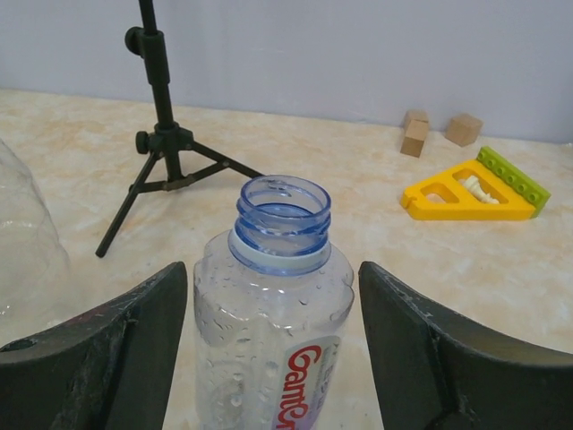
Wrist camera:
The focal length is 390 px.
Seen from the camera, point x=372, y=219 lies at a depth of 39.4 centimeters.
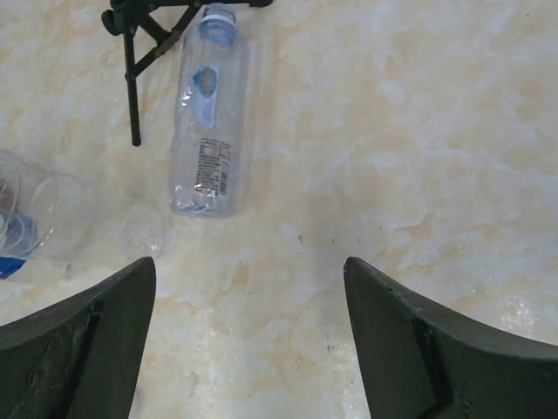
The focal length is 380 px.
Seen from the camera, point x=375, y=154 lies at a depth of 29.0 centimeters.
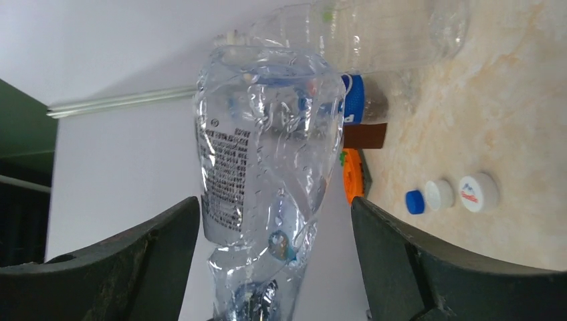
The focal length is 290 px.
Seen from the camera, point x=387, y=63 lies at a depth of 25.8 centimeters.
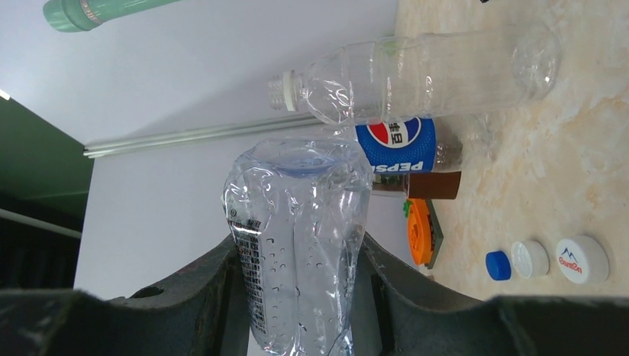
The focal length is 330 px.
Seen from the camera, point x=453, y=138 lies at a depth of 40.6 centimeters.
